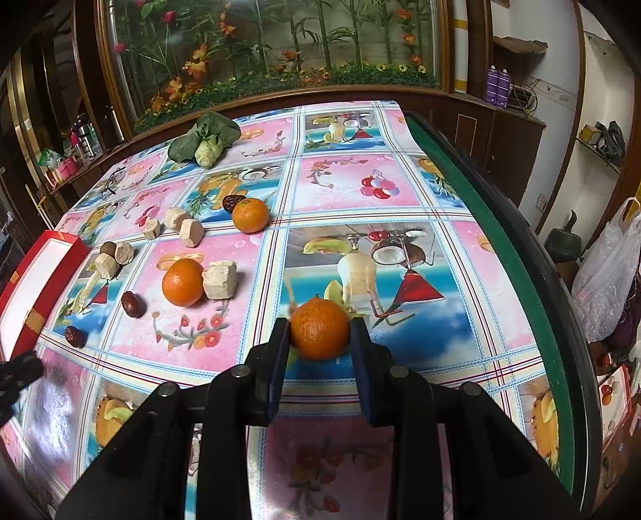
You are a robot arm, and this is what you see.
farther from camera: pixel [338, 205] than the mandarin located at [319, 329]? Write 1 for yes and 0 for no.
1
From the camera's viewpoint, is pixel [460, 315] closer in than pixel [206, 176]? Write 1 for yes and 0 for no.
1
Estimate depth: pixel [140, 92]. I need it in inches.
33.9
dist the mandarin located at [319, 329] to pixel [140, 92]? I need it in inches.
63.5
Depth estimate for pixel [408, 189], please. I need it in inches.
9.1
In this image, is pixel [197, 147] over 20 inches away from the camera? Write 1 for yes and 0 for no.
0
Pixel [500, 286] is less than 10 inches from camera, true? Write 1 for yes and 0 for no.
1
Could you tell me how far apart pixel [460, 315] and pixel [500, 286] really are? I need it in inches.
1.9
